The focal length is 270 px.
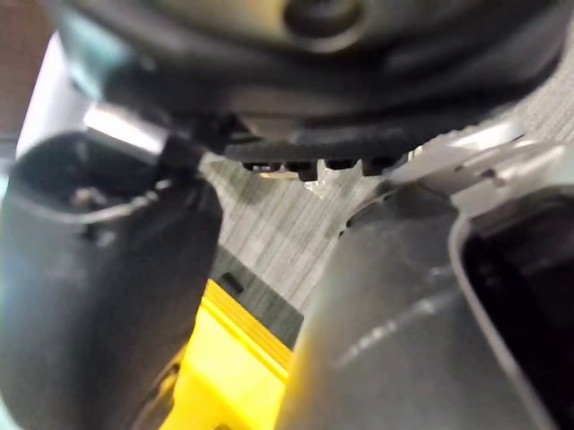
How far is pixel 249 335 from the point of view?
0.496m

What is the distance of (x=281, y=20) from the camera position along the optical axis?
47 millimetres

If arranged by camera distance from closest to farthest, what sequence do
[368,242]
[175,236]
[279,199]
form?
[175,236] → [368,242] → [279,199]

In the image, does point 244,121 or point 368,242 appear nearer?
point 244,121

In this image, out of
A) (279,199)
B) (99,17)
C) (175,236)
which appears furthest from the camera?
(279,199)

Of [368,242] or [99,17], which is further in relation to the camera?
[368,242]

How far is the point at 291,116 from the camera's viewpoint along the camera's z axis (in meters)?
0.061

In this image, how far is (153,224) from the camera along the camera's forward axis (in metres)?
0.061

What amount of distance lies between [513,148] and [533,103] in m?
0.476

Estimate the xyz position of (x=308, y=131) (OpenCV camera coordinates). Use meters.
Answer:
(0.004, -0.022, 0.067)

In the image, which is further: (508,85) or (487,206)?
(487,206)

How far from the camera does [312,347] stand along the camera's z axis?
0.076 m

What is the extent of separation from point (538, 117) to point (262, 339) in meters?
0.604

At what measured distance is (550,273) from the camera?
6.3 cm

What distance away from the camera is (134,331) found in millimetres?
66

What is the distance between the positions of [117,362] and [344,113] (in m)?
0.080

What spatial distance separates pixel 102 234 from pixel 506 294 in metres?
0.095

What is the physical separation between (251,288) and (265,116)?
702 millimetres

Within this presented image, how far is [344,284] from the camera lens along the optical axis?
3.37 inches

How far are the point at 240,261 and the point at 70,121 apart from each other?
60.5 cm

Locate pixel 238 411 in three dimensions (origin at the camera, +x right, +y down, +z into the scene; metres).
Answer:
(-0.105, 0.376, 0.533)

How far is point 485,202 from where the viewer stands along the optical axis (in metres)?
0.086

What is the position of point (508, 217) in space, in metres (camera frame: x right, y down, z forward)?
(0.062, -0.001, 0.077)
